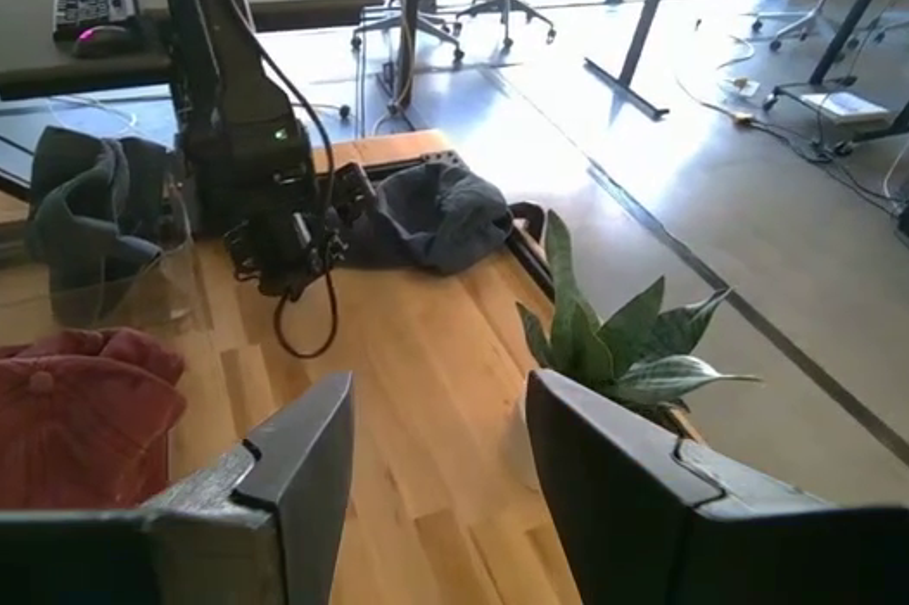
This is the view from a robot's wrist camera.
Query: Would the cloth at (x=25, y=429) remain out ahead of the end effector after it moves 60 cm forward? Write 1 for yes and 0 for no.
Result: 0
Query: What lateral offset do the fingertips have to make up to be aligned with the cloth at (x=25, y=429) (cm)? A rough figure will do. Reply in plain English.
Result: For the fingers to line up with the cloth at (x=25, y=429), the hand should shift 28 cm to the left.
